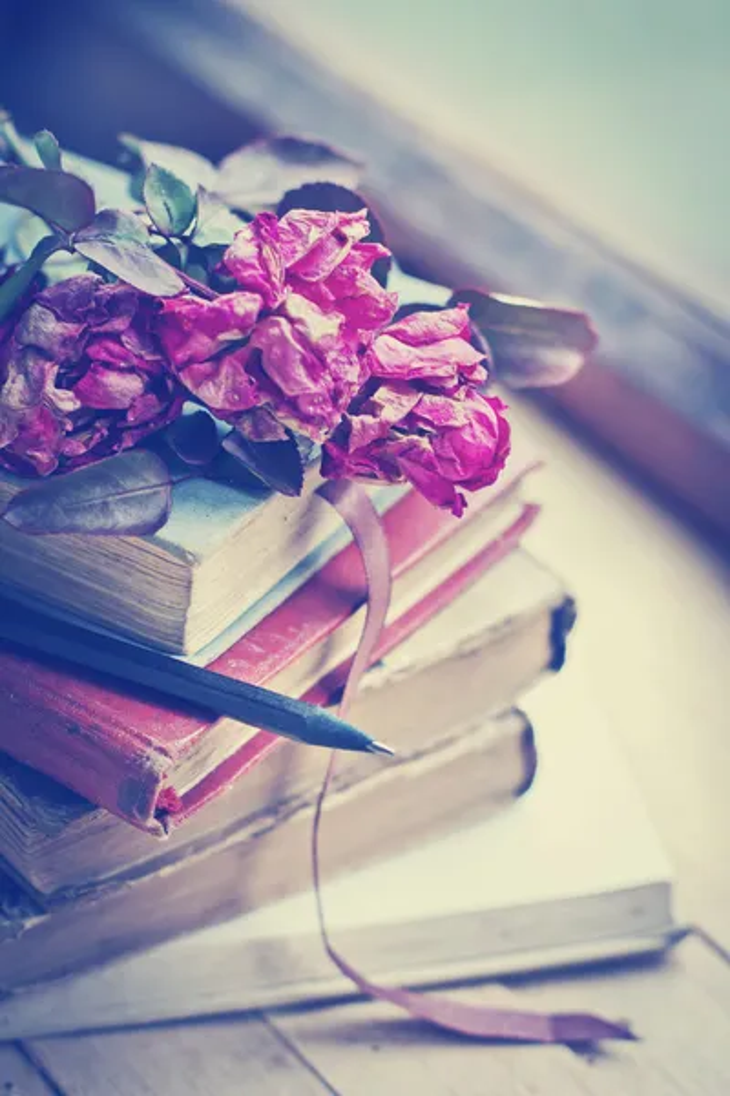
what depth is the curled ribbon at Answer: 0.471 meters
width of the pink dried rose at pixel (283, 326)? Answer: 0.056 meters
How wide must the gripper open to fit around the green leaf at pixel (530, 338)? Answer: 0.024 meters
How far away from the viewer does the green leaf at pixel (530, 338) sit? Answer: 0.486 meters
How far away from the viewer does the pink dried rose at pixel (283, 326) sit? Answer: 0.393 meters
